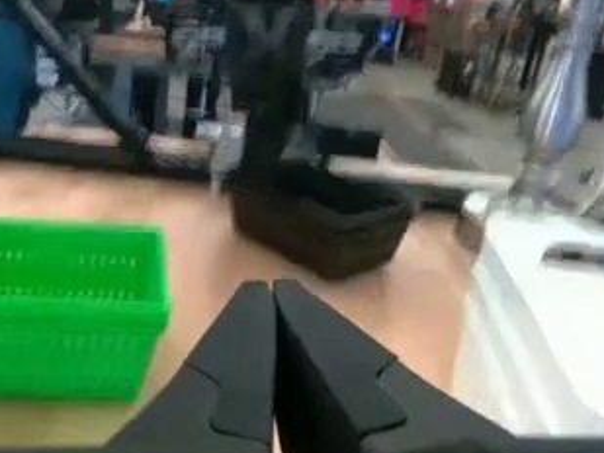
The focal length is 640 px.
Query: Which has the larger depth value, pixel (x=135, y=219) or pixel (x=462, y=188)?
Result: Pixel (x=462, y=188) is further.
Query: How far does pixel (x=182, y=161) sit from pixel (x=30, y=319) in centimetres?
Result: Close to 44.6 cm.
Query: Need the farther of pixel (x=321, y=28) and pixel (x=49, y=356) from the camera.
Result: The farther one is pixel (x=321, y=28).
